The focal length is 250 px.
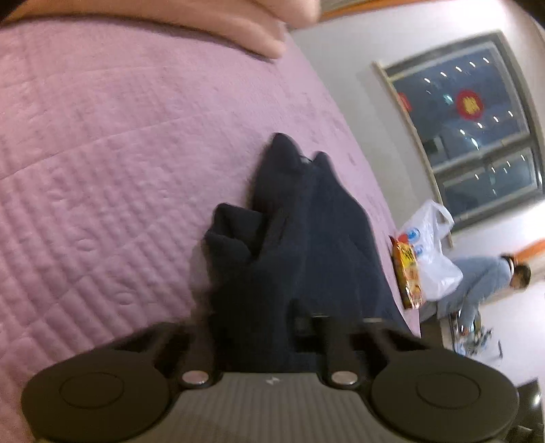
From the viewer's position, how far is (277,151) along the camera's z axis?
0.265 m

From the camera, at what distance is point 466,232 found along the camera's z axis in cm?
172.6

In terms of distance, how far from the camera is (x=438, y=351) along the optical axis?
62mm

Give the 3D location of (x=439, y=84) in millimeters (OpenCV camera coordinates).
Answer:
(1247, -1150, 1313)

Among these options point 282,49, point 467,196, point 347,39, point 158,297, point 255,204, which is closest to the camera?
point 158,297

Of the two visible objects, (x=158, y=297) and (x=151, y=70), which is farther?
(x=151, y=70)

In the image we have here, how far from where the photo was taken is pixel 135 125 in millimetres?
144

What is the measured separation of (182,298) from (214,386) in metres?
0.092

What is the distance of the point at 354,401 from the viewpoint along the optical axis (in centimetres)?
4.9

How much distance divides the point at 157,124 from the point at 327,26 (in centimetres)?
190.2

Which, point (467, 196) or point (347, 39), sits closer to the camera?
point (347, 39)

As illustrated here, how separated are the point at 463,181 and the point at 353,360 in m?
2.252

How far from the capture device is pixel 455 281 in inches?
34.91

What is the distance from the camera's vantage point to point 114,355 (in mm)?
61

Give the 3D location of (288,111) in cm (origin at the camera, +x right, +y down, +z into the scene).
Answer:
(3.1, -23.0, 41.8)

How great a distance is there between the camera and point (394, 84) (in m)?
1.444

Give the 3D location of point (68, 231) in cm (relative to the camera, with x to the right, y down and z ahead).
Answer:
(-9.7, -0.4, 9.4)

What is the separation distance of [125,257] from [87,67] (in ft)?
0.469

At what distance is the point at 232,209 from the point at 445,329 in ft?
6.326

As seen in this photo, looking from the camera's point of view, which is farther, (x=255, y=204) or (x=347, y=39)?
(x=347, y=39)

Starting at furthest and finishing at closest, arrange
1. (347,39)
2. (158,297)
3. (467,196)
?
(467,196)
(347,39)
(158,297)

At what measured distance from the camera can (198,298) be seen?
0.148 m

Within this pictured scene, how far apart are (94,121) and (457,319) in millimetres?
2015
